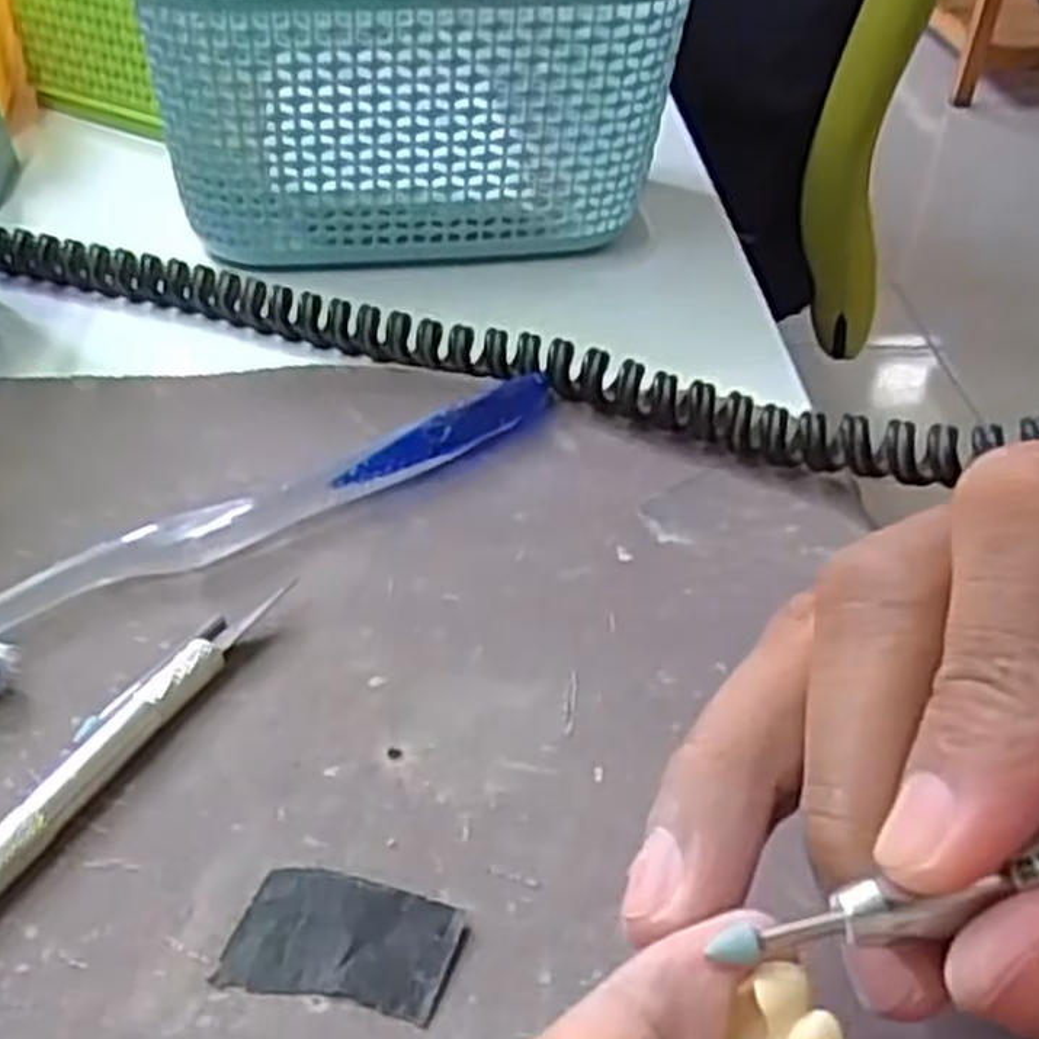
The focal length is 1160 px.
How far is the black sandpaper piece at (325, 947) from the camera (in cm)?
18.2
